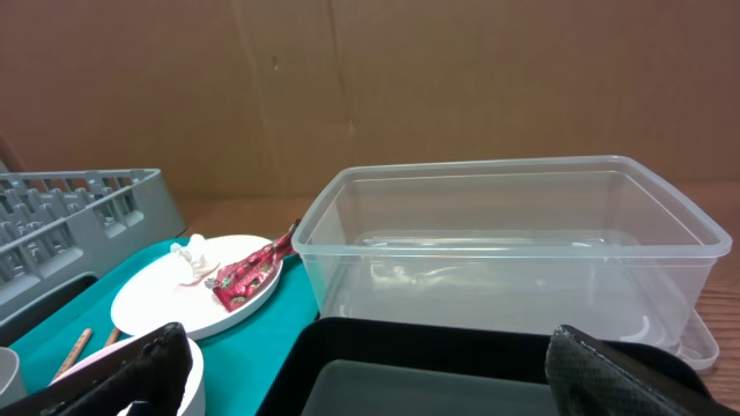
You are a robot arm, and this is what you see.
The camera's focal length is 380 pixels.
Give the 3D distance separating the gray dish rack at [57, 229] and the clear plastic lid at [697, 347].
63.7 cm

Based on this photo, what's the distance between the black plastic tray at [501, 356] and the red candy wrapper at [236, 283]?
27.0 cm

